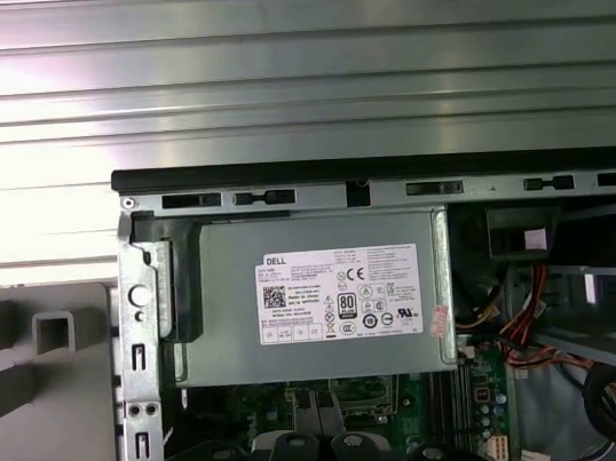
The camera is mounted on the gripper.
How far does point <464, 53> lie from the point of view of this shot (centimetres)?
39.5cm

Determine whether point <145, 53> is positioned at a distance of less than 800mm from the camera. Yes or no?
yes

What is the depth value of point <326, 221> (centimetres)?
21.6cm

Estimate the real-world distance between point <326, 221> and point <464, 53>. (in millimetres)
263mm

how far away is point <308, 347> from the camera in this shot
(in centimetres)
21.2cm

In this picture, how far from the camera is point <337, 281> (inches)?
8.5in

